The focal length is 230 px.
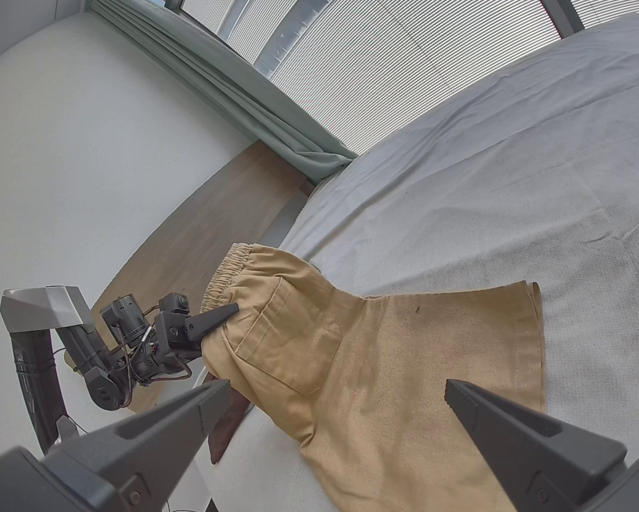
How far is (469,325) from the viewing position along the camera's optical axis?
206 mm

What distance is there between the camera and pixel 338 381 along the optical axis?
0.939 ft

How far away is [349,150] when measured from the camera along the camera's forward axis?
123.8 centimetres

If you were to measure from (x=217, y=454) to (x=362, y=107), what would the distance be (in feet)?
4.76

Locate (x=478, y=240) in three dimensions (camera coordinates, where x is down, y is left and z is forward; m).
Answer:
(-0.022, -0.208, 0.264)

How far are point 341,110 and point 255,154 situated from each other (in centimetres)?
54.8

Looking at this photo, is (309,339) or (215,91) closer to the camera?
(309,339)

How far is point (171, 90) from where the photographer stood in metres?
1.11

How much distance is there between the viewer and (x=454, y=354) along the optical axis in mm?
202

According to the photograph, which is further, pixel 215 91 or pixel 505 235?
pixel 215 91

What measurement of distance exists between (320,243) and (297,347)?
0.43 meters

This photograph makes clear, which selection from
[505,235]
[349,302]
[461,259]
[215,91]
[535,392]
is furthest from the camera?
[215,91]

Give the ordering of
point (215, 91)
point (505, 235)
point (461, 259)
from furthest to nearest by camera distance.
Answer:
point (215, 91)
point (461, 259)
point (505, 235)

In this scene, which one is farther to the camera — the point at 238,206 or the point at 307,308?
the point at 238,206

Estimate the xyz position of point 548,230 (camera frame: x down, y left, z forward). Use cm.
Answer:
(-3.1, -25.2, 18.5)

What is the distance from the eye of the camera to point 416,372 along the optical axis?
222 millimetres

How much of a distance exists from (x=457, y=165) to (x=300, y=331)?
17.33 inches

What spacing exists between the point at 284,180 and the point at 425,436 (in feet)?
4.55

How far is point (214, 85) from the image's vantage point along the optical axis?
43.47 inches

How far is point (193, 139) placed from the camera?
44.34 inches

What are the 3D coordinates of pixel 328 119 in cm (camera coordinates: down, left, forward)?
(-75.7, -3.9, 118.6)

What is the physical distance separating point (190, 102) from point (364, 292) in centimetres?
153.3

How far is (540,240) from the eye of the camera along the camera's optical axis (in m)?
0.19
